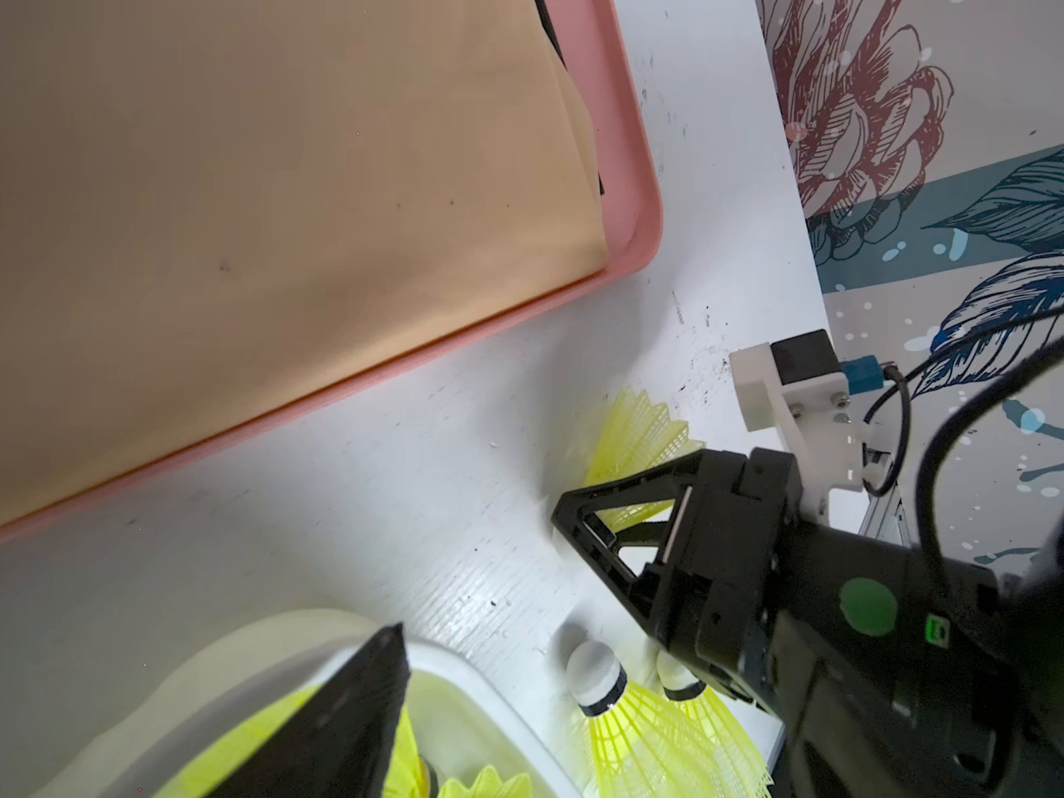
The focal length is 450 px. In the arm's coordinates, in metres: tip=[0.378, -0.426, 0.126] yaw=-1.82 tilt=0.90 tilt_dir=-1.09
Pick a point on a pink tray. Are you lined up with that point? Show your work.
Pink tray: pixel (630, 207)
Where the gripper would land if it went straight down: (409, 547)
Error right in the image ≈ 0.113 m
Error up in the image ≈ 0.159 m
Image right, in the arm's axes = (cos(yaw), sin(yaw)) = (cos(-1.82), sin(-1.82)) = (-0.247, -0.969)
Image up, in the arm's axes = (-sin(yaw), cos(yaw)) = (0.969, -0.247)
Move = error right × image right + error up × image up = 0.113 × (-0.247, -0.969) + 0.159 × (0.969, -0.247) = (0.126, -0.149) m
Goal = tip + move = (0.378, -0.426) + (0.126, -0.149) = (0.504, -0.575) m
Distance to move = √(0.126² + (-0.149)²) = 0.195 m
Lined up (within 0.02 m)? 0.195 ≥ 0.02, so no
